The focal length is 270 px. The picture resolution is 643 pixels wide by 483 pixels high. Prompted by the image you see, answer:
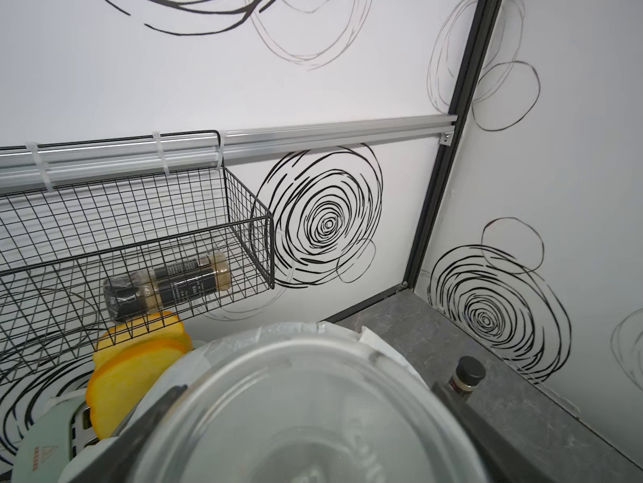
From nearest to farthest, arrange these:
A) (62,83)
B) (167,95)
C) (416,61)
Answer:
(62,83), (167,95), (416,61)

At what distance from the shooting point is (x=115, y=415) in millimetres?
275

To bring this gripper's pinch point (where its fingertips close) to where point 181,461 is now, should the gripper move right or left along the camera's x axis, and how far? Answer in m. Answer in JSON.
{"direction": "left", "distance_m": 0.039}

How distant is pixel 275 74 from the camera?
14.92 inches

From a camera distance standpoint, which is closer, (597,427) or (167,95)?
(167,95)

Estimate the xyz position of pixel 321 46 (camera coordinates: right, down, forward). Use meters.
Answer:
(-0.002, -0.267, 0.399)

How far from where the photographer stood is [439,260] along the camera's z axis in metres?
0.752

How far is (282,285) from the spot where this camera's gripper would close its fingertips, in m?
0.484

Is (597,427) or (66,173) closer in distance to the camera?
(66,173)

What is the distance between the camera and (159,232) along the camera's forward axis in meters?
0.353

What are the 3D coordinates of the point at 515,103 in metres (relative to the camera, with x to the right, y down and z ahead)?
(0.368, -0.246, 0.537)

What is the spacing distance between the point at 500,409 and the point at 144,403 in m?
0.599

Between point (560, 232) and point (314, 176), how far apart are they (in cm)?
46.7

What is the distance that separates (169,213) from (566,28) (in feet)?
2.210

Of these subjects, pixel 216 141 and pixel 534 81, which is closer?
pixel 216 141

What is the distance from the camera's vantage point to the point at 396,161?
1.956ft

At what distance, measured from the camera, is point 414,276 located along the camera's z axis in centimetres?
81.2

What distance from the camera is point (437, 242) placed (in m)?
0.743

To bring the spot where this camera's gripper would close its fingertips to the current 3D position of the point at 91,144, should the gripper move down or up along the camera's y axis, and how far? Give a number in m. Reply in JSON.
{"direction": "up", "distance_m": 0.147}

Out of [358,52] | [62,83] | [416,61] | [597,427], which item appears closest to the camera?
[62,83]

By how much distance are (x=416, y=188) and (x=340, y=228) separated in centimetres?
22.6

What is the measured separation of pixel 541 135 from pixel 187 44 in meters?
0.596

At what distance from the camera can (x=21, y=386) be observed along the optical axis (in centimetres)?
36.2

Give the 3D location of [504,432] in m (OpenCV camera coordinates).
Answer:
(0.320, 0.315, 0.485)

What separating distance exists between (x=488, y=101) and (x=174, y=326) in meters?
0.690

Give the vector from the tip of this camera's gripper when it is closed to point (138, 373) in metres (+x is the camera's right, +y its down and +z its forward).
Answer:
(-0.194, 0.083, 0.186)

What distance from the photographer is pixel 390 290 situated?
2.598 feet
